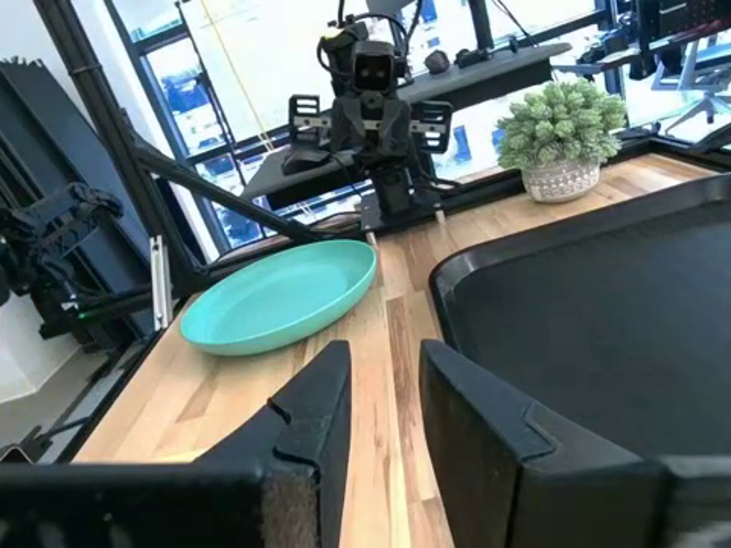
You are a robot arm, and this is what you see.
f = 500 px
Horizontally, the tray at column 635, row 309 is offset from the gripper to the right.
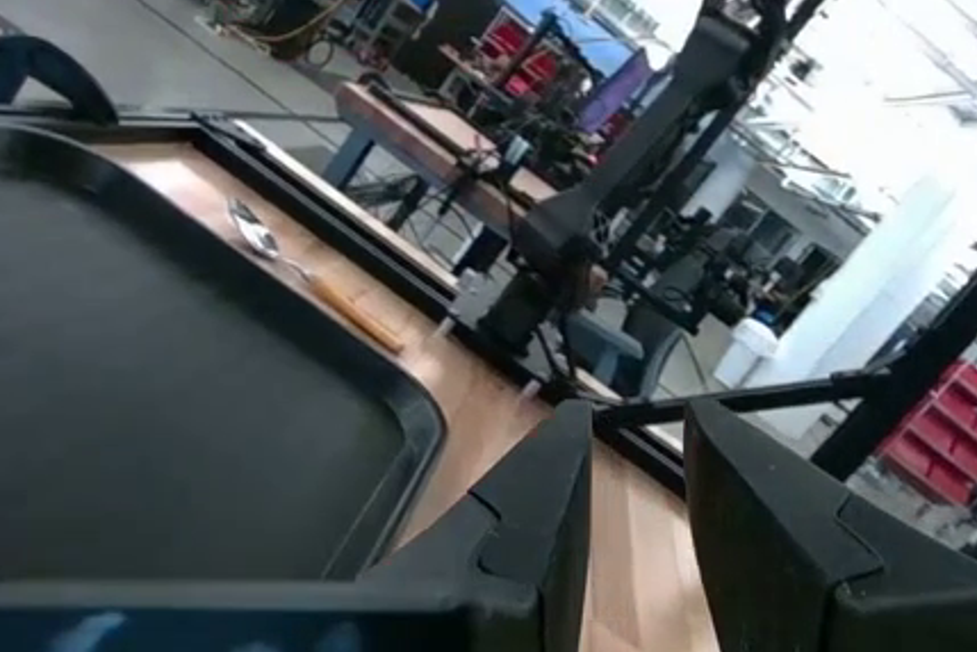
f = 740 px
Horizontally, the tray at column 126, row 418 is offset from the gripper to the left.
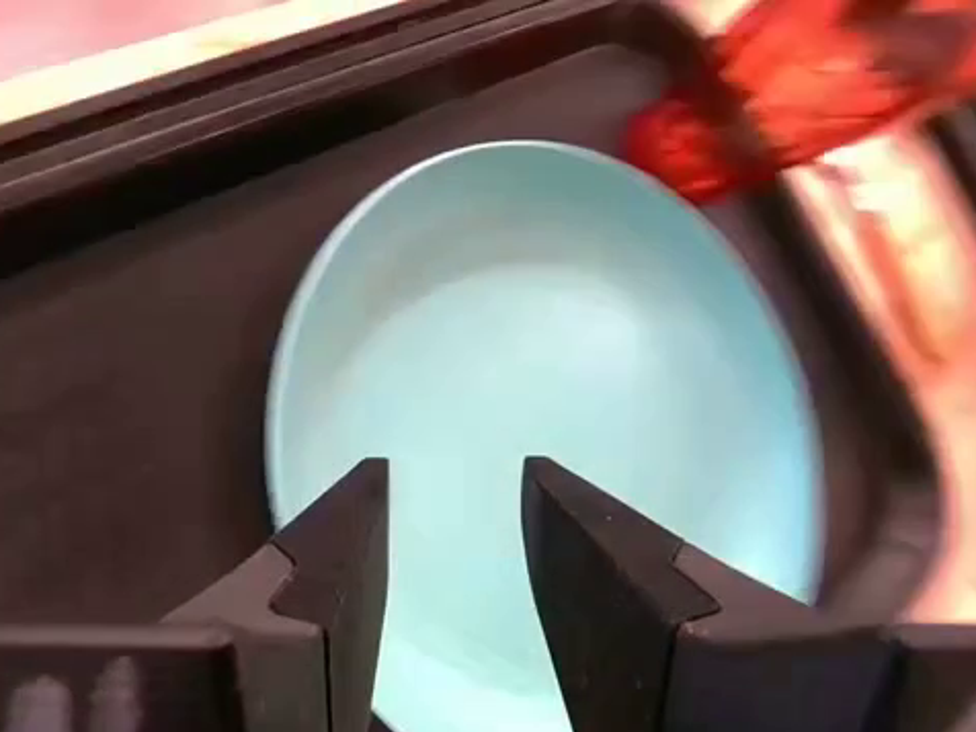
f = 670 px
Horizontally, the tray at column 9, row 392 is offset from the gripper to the left.
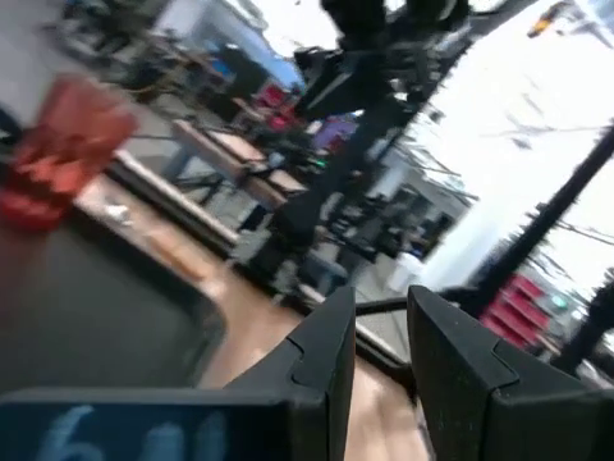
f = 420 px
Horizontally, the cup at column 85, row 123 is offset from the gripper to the left.
